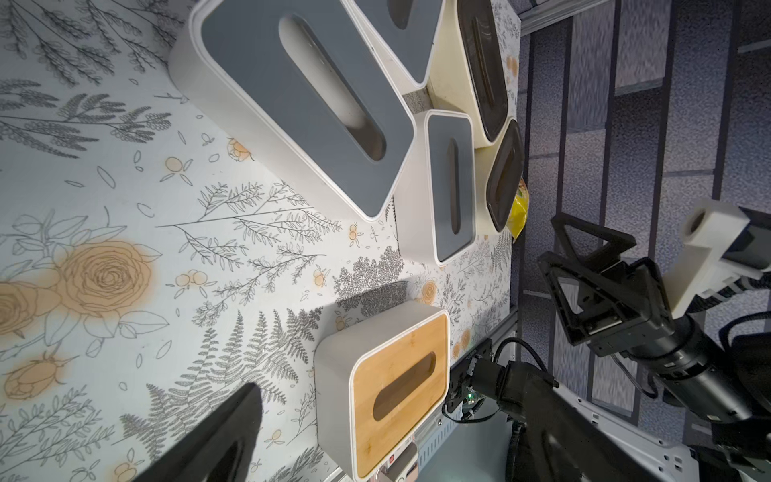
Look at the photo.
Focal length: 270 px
Is 0.3 m more than the distance from the fingertips to the wood-lidded tissue box at 381,365?
Answer: Yes
